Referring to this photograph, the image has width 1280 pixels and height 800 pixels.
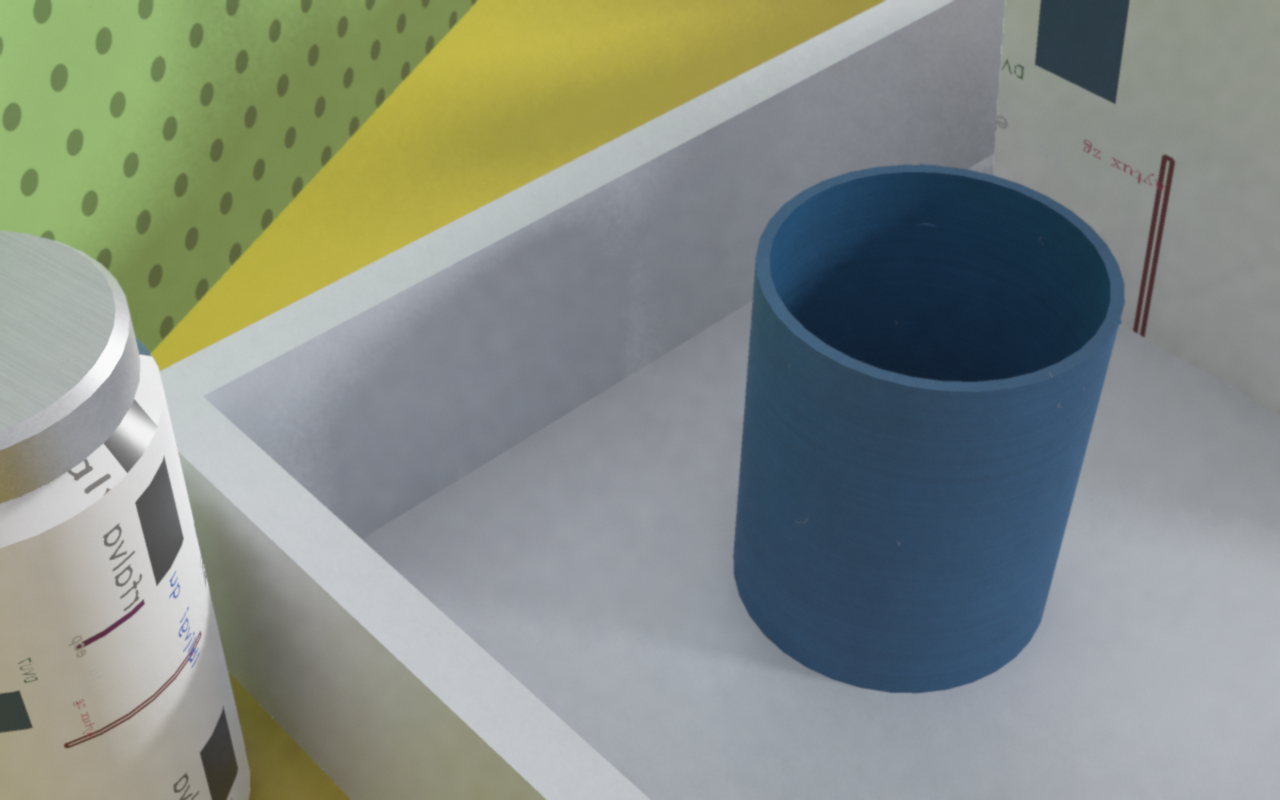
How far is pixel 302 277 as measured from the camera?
538 mm

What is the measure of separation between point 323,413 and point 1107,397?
22.6cm

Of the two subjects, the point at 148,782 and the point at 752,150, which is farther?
the point at 752,150

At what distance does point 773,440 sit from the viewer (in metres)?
0.390

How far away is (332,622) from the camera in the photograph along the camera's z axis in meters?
0.350

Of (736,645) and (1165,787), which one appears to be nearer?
(1165,787)

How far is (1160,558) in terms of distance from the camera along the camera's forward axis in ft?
1.483

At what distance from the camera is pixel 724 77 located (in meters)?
0.628

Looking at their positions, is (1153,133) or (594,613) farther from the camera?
(1153,133)

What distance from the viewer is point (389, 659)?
335 mm

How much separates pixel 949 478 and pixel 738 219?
15.3 cm

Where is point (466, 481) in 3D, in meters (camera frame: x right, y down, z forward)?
(-0.047, 0.022, 0.469)

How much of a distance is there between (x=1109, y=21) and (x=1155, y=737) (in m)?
0.185

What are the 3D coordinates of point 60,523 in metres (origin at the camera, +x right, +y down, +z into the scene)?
(-0.097, 0.021, 0.291)

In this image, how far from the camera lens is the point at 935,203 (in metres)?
0.415

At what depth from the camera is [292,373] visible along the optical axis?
0.403m

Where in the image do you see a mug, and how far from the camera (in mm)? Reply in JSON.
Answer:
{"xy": [905, 472], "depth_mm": 369}
